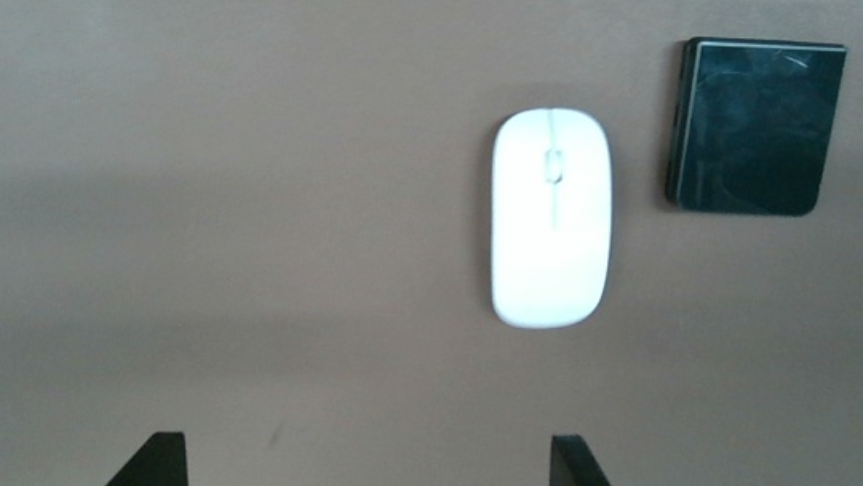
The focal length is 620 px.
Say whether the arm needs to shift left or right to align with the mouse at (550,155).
right
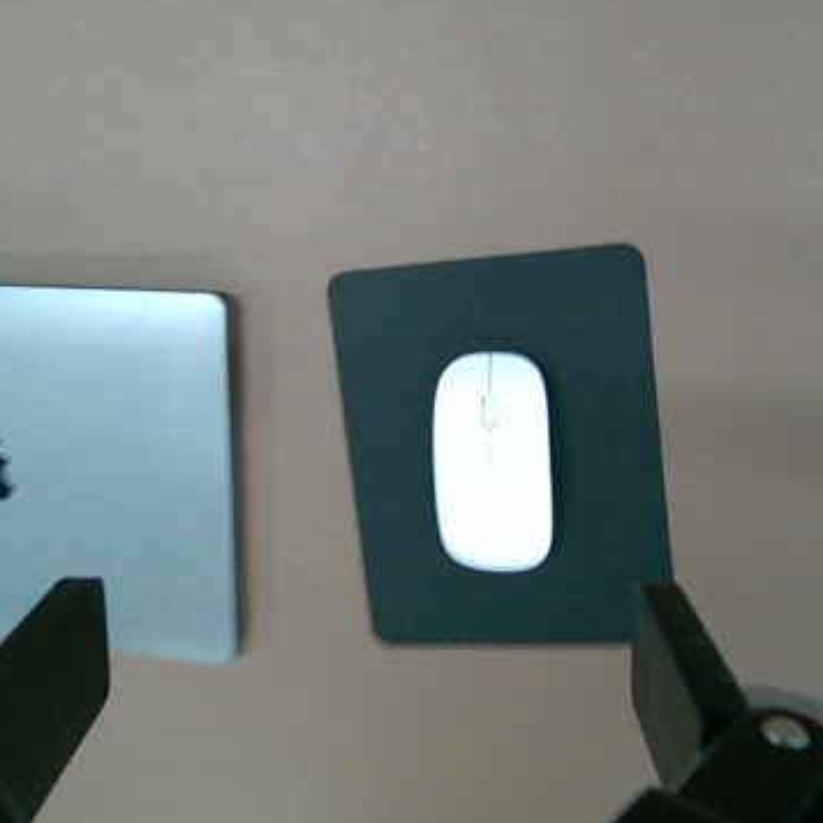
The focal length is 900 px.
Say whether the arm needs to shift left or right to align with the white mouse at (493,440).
right
